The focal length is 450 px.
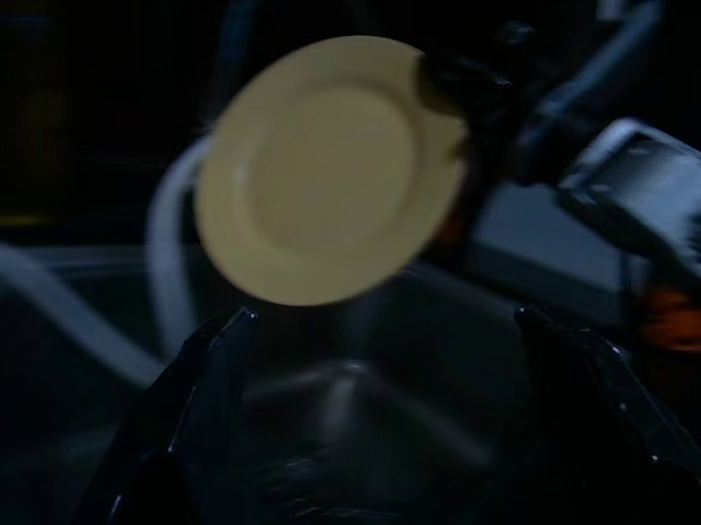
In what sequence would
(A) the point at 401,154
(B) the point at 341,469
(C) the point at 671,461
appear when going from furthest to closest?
(B) the point at 341,469, (A) the point at 401,154, (C) the point at 671,461

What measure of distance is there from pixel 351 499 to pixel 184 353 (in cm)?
42.5

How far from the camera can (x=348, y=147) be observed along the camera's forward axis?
1.031 ft

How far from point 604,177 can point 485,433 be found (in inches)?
15.28

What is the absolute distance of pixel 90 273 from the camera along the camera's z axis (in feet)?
1.17

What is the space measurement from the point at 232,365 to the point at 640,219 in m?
0.20

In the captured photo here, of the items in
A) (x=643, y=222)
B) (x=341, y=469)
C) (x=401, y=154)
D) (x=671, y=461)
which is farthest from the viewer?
(x=341, y=469)

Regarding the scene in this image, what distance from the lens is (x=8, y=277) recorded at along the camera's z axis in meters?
0.33

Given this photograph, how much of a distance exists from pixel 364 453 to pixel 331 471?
48mm

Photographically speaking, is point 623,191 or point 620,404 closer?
point 620,404

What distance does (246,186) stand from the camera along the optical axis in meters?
0.35

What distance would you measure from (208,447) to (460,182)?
0.728ft

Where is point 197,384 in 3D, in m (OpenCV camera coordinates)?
(-0.026, 0.021, 0.074)

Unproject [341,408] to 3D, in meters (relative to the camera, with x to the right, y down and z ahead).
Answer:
(-0.016, 0.184, 0.559)

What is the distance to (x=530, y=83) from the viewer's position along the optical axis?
0.24 meters

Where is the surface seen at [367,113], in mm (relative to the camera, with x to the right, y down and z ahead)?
(9, -104, 312)

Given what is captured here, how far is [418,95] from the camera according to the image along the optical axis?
291mm

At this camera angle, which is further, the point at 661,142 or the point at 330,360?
the point at 330,360

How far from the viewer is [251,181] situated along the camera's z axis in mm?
348

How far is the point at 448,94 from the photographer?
27.5 cm

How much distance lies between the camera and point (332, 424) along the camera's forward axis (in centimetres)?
53.6

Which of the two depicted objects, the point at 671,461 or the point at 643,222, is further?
the point at 643,222

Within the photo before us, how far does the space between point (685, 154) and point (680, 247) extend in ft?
0.14
